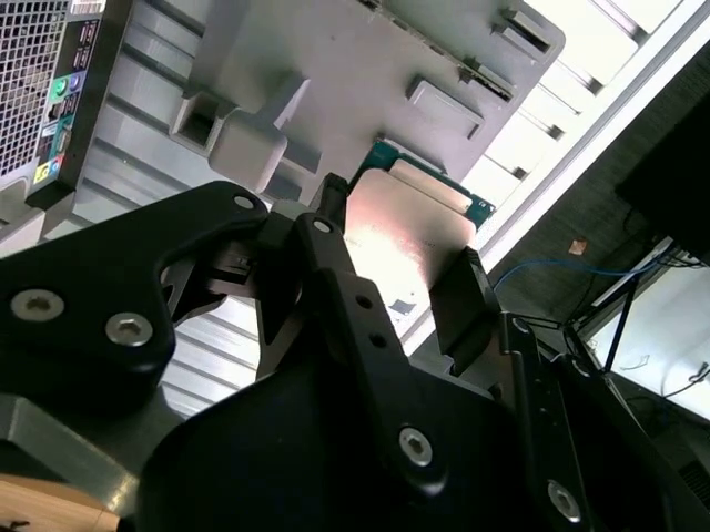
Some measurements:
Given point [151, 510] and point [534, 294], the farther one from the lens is point [534, 294].
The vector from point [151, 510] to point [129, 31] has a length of 34.6 centimetres.
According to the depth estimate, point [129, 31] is 30.5 centimetres from the camera.
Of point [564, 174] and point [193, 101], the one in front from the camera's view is point [193, 101].
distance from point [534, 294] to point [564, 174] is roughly 119.1 centimetres
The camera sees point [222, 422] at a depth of 6.2 centimetres.
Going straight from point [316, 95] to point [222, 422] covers 29.6 centimetres.
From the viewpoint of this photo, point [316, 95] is 31.9 centimetres away.
